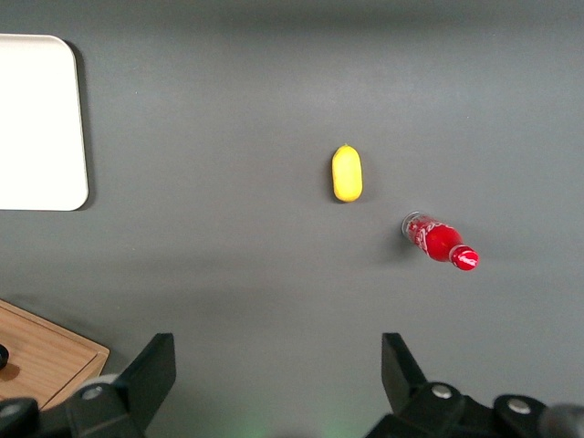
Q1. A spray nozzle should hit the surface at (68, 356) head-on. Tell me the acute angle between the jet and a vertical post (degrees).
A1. 52 degrees

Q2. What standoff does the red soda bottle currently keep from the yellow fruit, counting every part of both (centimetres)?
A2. 9.1 centimeters

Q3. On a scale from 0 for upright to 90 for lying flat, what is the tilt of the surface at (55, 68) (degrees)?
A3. 89 degrees

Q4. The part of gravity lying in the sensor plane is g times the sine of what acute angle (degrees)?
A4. 11 degrees

